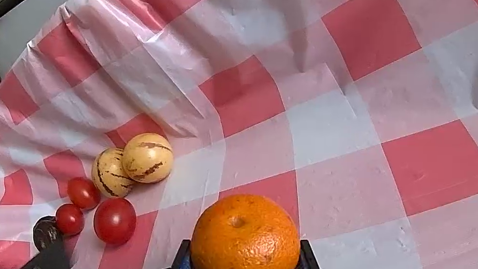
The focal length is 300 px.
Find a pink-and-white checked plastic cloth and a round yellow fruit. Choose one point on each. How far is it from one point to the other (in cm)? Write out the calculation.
Pink-and-white checked plastic cloth: at (394, 48), depth ≈ 16.9 cm
Round yellow fruit: at (147, 154), depth ≈ 22.9 cm
Difference across the image ≈ 19.0 cm
Depth difference = 22.9 - 16.9 = 6.0 cm
Total distance = sqrt(difference across the image^2 + depth difference^2) = sqrt(19.0^2 + 6.0^2) = 19.9 cm
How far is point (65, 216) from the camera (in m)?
0.26
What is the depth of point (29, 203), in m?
0.32
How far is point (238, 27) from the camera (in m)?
0.19
